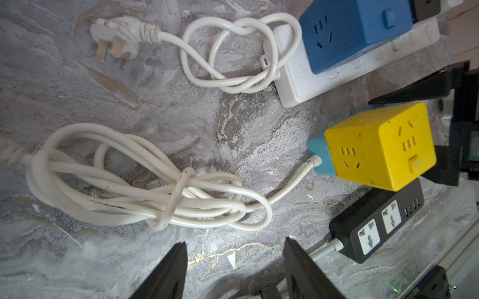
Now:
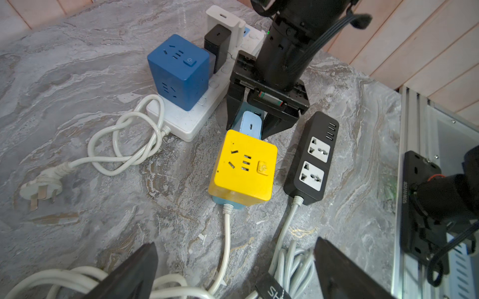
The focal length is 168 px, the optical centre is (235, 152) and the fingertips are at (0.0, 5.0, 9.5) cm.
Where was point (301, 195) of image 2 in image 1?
[344, 243]
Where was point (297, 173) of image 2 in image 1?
[360, 224]
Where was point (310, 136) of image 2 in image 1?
[394, 199]
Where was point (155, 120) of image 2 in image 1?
[278, 56]
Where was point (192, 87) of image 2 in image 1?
[350, 51]
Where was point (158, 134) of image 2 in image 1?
[272, 74]
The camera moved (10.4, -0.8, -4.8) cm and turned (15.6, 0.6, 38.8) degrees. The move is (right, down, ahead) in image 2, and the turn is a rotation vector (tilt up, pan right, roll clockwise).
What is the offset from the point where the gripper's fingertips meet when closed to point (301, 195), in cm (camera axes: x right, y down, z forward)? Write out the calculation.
Match in image 1: (344, 243)
Lens distortion: small
Without the rotation = (344, 243) rotated by (-15.6, -0.6, -38.8) degrees = (408, 200)
Parallax in x = 408 - 301 = 107 px
Pixels from centre = 408 - 235 = 173 px
Depth = (focal length * move right - pixels from centre * move ahead) / parallax = (168 * 10.4 - 173 * (-4.8)) / 107 = (1747.2 - (-830.4)) / 107 = 2577.6 / 107 = 24.1 cm
Right of the camera: about 9.5 cm
Down from the camera: about 5.8 cm
Offset = (right, down, depth) - fingertips = (9.5, 5.8, 24.1) - (0.0, 5.0, 9.5) = (9.5, 0.8, 14.6) cm
Between the fingers? no
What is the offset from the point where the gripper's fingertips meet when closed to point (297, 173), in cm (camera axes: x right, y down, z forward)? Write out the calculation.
Match in image 1: (360, 224)
Lens distortion: small
Without the rotation = (360, 224) rotated by (-15.6, -0.6, -38.8) degrees = (402, 172)
Parallax in x = 402 - 297 = 105 px
Pixels from centre = 402 - 235 = 167 px
Depth = (focal length * move right - pixels from centre * move ahead) / parallax = (168 * 10.4 - 167 * (-4.8)) / 105 = (1747.2 - (-801.6)) / 105 = 2548.8 / 105 = 24.3 cm
Right of the camera: about 8.9 cm
Down from the camera: about 2.8 cm
Offset = (right, down, depth) - fingertips = (8.9, 2.8, 24.3) - (0.0, 5.0, 9.5) = (8.9, -2.2, 14.8) cm
Between the fingers? no
